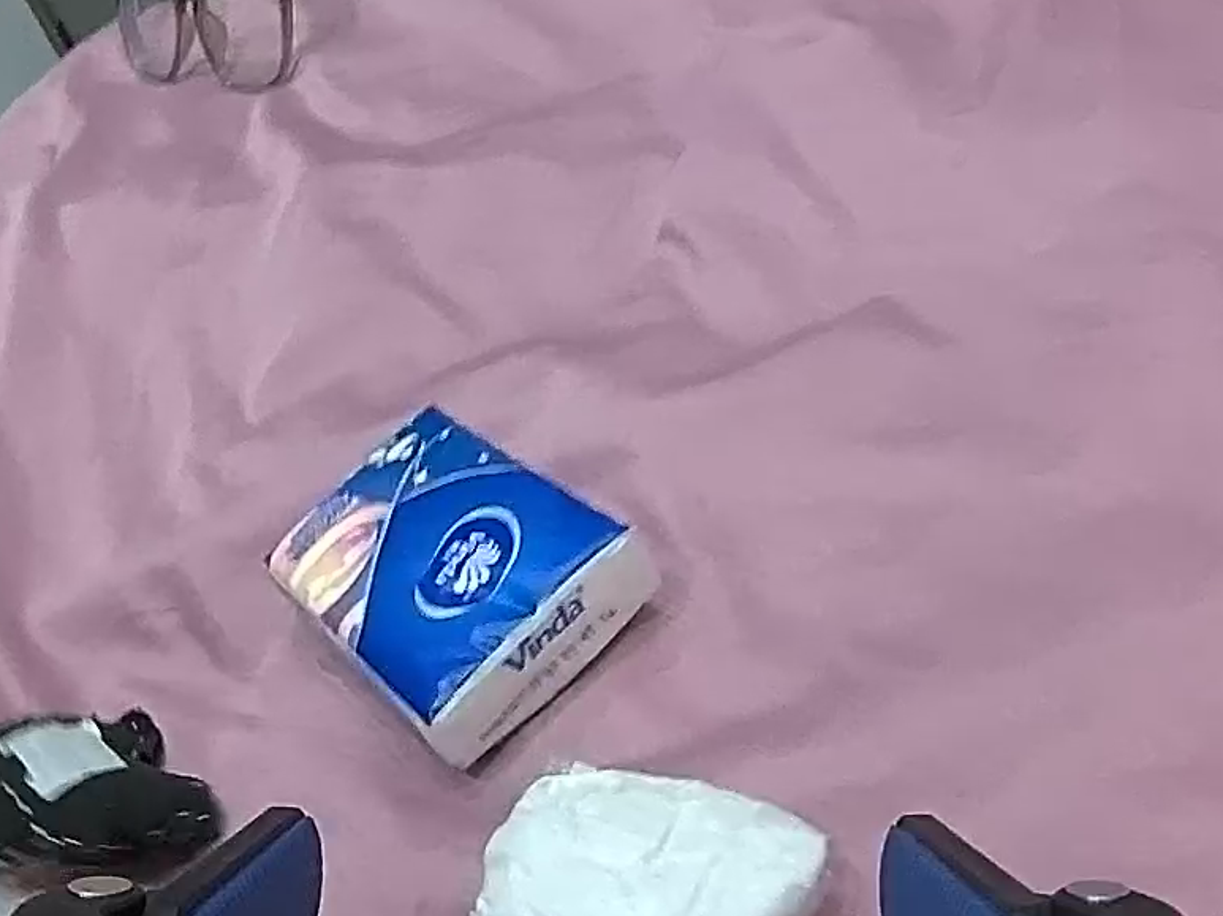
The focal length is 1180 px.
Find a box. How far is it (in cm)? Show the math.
Location: (472, 582)
Edges: (362, 669), (558, 485)
Size in the image = sqrt((558 - 362)^2 + (669 - 485)^2) = 269 px
Actual size ≈ 5.1 cm
Distance = focal length * actual size / size in the image = 1180 * 5.1 / 269 = 22.4 cm
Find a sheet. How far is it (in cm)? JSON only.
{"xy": [1219, 420], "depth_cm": 20.7}
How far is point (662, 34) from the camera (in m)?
0.347
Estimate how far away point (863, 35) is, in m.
0.307
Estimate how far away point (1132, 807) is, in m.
0.170
